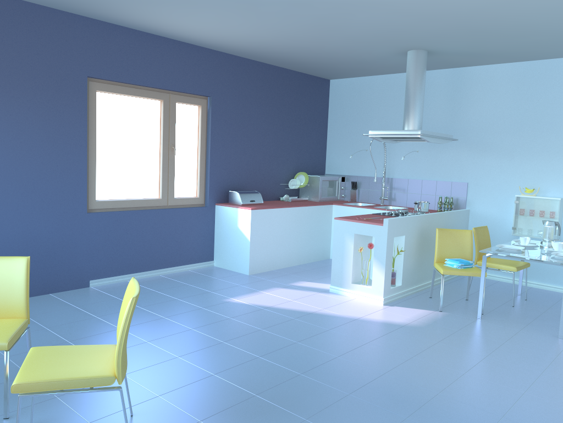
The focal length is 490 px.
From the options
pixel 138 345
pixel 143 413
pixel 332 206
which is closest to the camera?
pixel 143 413

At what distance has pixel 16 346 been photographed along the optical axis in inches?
126

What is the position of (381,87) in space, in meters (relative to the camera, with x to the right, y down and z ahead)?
(1.36, -1.68, 6.63)

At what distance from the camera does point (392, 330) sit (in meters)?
3.83

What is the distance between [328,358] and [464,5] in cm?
276

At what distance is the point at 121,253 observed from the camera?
4.91 metres

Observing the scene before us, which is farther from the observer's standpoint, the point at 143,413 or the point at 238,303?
the point at 238,303

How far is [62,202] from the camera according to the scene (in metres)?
4.42

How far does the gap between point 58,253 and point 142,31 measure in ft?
7.51

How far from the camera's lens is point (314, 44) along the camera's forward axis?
199 inches

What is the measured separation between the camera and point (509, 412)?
2.62 metres

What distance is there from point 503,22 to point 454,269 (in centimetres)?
214

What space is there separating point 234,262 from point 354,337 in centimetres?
227

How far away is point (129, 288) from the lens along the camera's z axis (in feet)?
7.48

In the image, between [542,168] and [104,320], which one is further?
[542,168]

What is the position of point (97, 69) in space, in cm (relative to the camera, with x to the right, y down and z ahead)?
(-171, -132, 453)

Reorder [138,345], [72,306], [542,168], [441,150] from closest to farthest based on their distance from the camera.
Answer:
[138,345] → [72,306] → [542,168] → [441,150]

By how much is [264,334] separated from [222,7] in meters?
2.61

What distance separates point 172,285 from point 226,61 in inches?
104

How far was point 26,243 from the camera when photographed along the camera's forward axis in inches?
166

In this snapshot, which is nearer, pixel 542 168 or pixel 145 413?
pixel 145 413

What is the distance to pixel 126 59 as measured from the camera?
4738 mm

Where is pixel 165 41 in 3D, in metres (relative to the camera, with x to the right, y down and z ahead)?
(-1.20, -1.75, 5.04)
